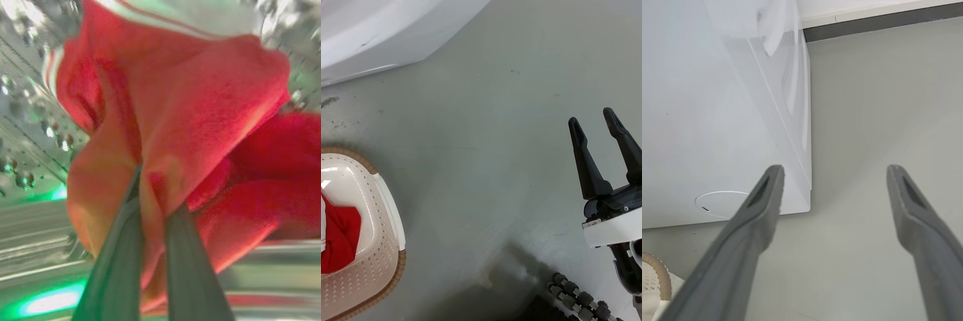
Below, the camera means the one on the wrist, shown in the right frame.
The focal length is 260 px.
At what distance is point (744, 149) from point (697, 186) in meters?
0.118

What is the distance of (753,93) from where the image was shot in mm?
251

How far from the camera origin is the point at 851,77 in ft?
2.265

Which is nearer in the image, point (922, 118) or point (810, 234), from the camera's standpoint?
point (810, 234)

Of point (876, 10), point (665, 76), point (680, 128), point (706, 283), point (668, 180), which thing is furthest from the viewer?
point (876, 10)

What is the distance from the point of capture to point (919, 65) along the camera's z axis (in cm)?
65.8

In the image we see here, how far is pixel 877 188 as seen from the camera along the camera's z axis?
0.494 m

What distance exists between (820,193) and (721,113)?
303 millimetres

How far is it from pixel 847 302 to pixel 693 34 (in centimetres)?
39.9

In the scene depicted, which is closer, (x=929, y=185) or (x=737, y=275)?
(x=737, y=275)

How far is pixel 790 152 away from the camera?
36.8cm

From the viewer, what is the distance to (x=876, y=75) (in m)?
0.674

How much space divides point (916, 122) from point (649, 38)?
51.4 centimetres

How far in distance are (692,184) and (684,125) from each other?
128 millimetres

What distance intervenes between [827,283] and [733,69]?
352 mm

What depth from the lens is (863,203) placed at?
1.583 ft

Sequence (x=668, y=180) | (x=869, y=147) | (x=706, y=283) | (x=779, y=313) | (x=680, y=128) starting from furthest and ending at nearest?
(x=869, y=147) > (x=779, y=313) > (x=668, y=180) > (x=680, y=128) > (x=706, y=283)

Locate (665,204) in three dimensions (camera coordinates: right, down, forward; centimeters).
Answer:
(-21.4, 7.0, 43.1)

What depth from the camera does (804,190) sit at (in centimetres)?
44.0

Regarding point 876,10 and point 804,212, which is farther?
point 876,10

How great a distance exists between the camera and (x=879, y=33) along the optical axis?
30.47 inches

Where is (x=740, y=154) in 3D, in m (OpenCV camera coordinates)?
(-0.072, -0.008, 0.315)

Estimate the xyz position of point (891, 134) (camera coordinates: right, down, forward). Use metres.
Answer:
(0.195, -0.057, 0.556)
